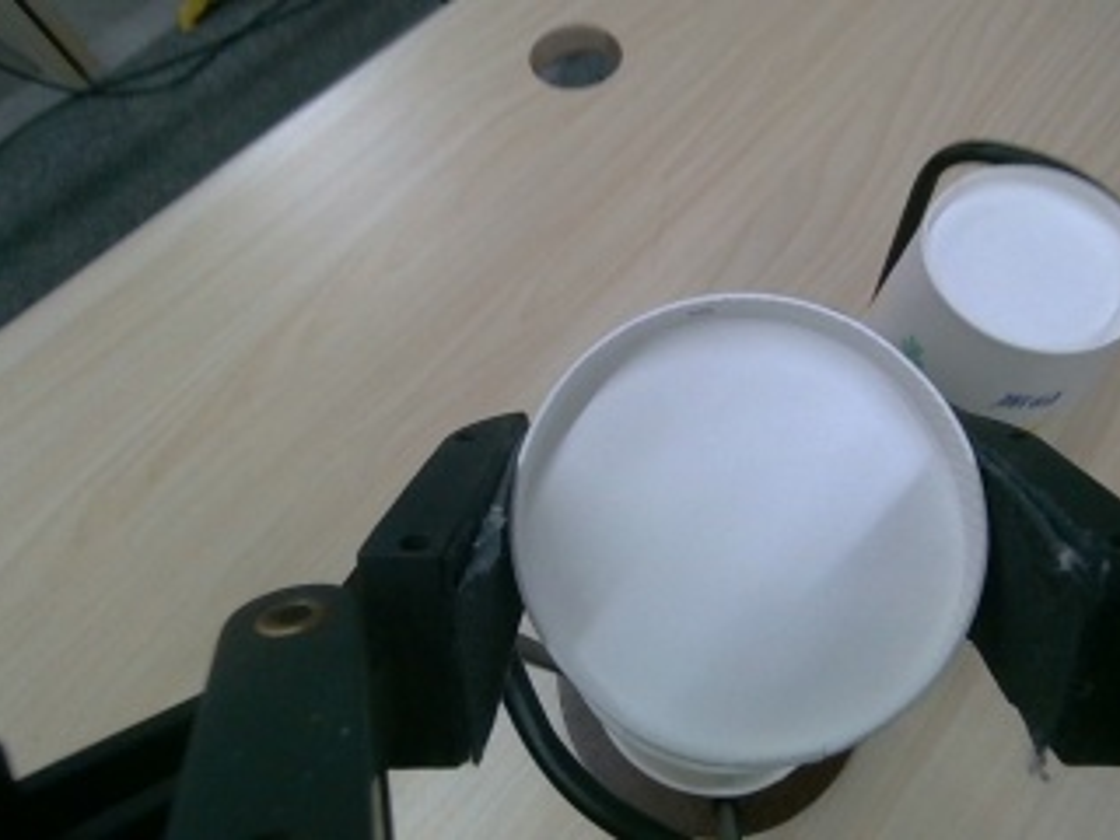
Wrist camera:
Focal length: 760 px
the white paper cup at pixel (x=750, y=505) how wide 5.2 cm
